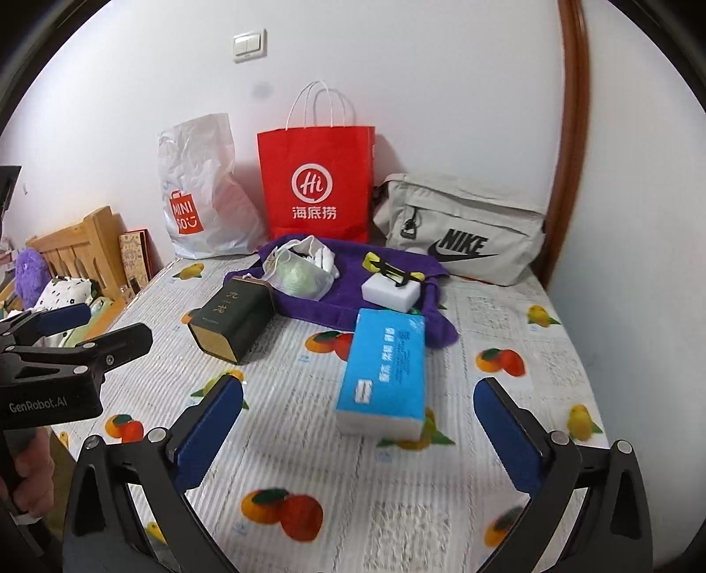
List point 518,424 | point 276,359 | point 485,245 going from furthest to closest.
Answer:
point 485,245 > point 276,359 > point 518,424

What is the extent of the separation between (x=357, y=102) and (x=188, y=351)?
610mm

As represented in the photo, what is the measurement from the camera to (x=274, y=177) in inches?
20.21

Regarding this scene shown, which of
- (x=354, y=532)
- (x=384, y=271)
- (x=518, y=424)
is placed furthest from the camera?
(x=384, y=271)

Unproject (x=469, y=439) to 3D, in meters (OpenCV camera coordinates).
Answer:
(0.128, 0.162, 0.267)

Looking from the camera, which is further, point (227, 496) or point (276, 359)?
point (276, 359)

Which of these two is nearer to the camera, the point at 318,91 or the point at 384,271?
the point at 384,271

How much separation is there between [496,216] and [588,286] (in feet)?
0.986

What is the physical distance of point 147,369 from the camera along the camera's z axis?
0.322m

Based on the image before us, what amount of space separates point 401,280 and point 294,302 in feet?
0.559

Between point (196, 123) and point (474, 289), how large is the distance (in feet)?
2.089

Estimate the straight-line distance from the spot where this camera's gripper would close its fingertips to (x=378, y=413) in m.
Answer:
0.137

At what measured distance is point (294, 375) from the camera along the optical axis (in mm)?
344

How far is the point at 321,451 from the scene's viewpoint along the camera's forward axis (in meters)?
0.260

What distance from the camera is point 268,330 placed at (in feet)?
1.331

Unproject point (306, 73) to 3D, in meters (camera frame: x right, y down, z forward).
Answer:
(-0.121, -0.525, 0.459)

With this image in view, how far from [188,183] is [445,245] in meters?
0.535

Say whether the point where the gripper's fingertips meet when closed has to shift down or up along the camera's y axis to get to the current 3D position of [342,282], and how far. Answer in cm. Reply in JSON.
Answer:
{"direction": "up", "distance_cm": 6.9}

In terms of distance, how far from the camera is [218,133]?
1.349 ft

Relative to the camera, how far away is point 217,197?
47.0cm

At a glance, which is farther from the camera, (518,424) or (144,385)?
(144,385)

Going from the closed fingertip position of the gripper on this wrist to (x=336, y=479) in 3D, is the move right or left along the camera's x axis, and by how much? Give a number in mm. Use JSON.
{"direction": "left", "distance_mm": 24}

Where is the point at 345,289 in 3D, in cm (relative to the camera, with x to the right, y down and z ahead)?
(-2.3, -1.9, 48.7)

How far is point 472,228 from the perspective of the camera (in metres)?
0.480

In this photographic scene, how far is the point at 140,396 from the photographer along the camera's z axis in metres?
0.282

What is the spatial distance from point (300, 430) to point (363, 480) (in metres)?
0.092

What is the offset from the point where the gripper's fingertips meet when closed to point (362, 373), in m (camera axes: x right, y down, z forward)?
(0.003, 0.041, 0.149)
